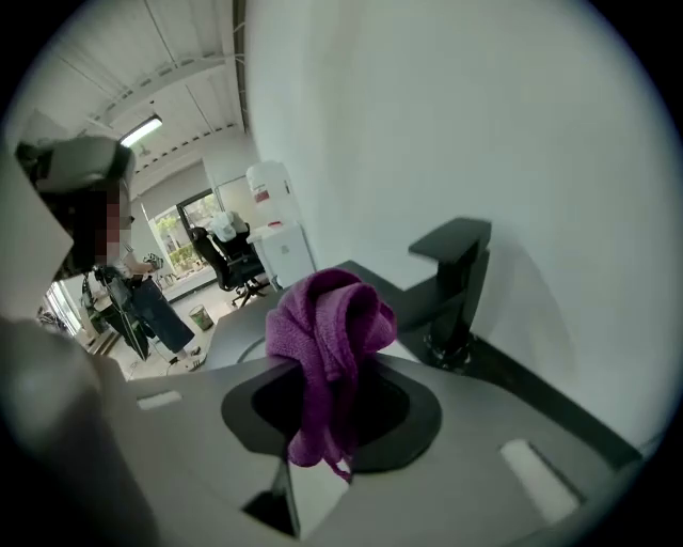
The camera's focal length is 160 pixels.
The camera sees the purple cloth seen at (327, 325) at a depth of 74 mm.
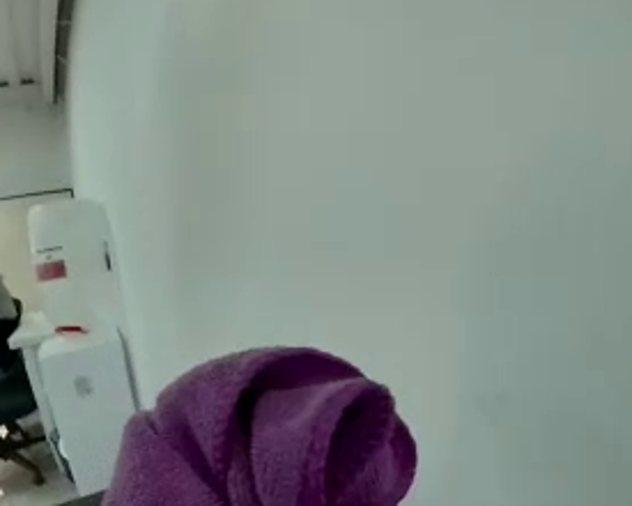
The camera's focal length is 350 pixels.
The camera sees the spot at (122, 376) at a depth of 1019 mm.
